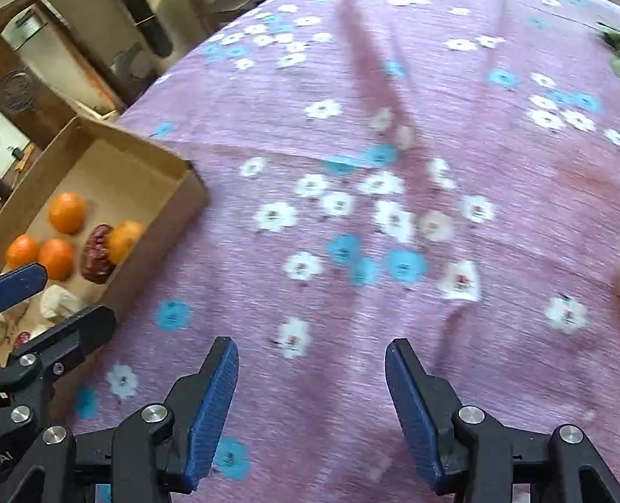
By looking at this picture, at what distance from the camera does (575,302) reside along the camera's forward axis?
5.82 inches

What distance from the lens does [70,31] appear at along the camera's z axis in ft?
1.784

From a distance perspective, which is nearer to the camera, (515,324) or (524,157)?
(515,324)

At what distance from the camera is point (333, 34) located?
0.316 metres

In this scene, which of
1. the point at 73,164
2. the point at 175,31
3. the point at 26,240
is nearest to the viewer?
the point at 26,240

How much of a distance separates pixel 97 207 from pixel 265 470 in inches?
9.84

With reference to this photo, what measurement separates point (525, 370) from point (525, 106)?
0.190 meters

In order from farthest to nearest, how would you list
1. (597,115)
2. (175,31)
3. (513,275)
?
(175,31) → (597,115) → (513,275)

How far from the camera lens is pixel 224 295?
20.6 cm

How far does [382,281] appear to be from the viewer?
18.4 centimetres

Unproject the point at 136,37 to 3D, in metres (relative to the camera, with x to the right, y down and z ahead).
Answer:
(-0.957, -1.186, 1.521)

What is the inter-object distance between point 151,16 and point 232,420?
1.885 meters

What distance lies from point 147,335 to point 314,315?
111 mm

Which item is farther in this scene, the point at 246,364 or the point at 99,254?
the point at 99,254

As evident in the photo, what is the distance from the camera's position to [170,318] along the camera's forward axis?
0.685 ft

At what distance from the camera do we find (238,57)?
0.332m

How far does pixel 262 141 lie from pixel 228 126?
1.74 inches

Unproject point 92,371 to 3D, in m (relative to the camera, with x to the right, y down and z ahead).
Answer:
(-0.153, 0.084, 0.205)

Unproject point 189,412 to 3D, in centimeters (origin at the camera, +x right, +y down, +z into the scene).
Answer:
(-3.0, 4.0, 7.7)

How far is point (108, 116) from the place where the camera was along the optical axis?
5.597ft

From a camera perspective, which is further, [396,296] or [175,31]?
[175,31]

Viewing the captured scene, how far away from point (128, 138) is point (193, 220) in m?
0.098

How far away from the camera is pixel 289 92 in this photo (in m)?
0.282
